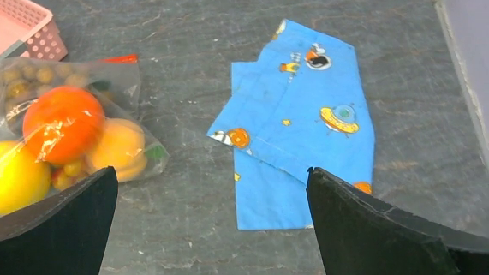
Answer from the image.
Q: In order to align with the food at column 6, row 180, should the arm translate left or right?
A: The answer is left.
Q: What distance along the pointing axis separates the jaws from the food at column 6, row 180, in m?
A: Still 0.093 m.
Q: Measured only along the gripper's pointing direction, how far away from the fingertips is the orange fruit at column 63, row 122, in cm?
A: 14.4 cm or so.
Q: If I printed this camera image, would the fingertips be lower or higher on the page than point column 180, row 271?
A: The fingertips are higher in the camera image.
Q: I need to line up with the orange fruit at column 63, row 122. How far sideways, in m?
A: Should be 0.152 m left.
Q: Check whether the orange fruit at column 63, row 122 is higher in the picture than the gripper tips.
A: Yes.
